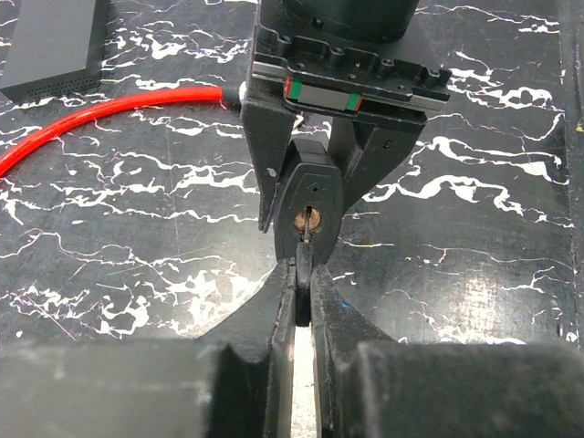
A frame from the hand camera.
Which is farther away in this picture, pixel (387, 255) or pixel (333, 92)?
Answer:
Of pixel (387, 255) and pixel (333, 92), the one with the larger depth is pixel (387, 255).
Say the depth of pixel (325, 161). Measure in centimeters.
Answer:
From the viewpoint of this photo, pixel (325, 161) is 16.8 cm away.
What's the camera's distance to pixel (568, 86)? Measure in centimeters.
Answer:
In camera coordinates, pixel (568, 86) has a depth of 34.6 cm.
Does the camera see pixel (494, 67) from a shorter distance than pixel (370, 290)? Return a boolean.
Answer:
false
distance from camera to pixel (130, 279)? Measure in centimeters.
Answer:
From the lens, pixel (130, 279) is about 33.0 cm away.
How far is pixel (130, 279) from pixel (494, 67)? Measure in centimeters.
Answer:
The Euclidean distance from pixel (130, 279) to pixel (494, 67) measures 38.2 cm.
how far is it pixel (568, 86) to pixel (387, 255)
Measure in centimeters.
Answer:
The Euclidean distance from pixel (568, 86) to pixel (387, 255) measures 23.6 cm.
